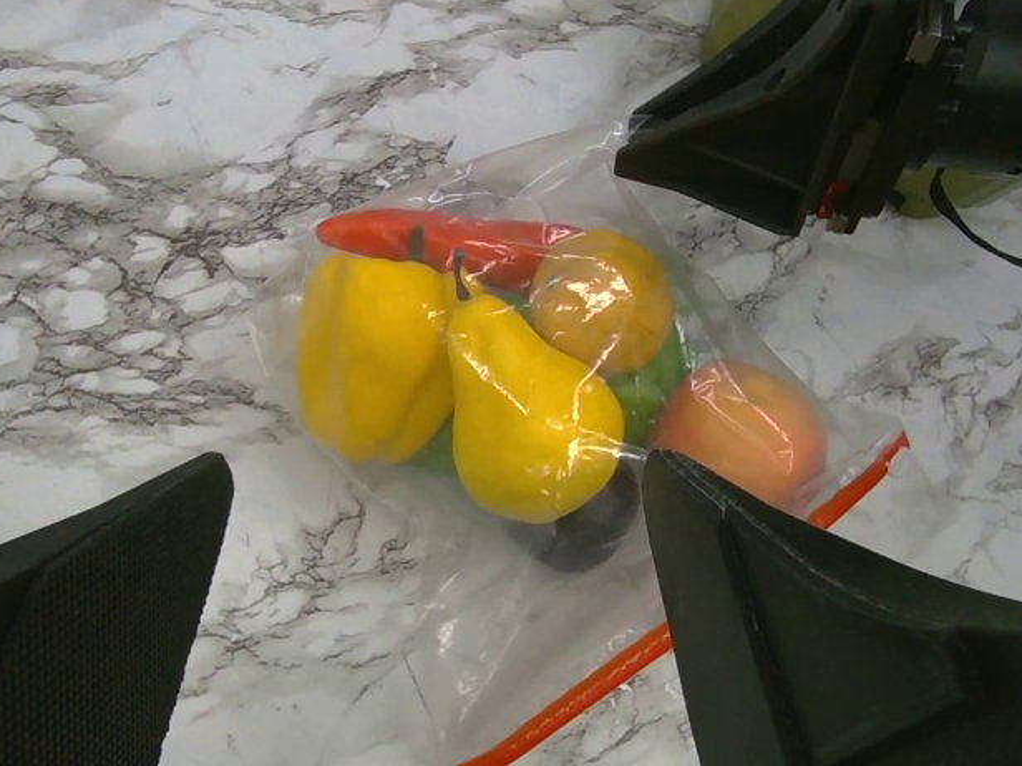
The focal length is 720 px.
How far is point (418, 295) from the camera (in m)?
0.282
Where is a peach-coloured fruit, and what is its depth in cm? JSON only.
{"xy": [742, 426], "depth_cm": 29.5}
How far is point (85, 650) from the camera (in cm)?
9.3
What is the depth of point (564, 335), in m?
0.294
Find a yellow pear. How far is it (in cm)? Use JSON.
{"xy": [528, 408], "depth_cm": 26.7}
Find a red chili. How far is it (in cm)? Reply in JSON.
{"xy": [448, 241], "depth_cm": 31.0}
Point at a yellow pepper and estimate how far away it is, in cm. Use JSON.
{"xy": [372, 353], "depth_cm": 28.2}
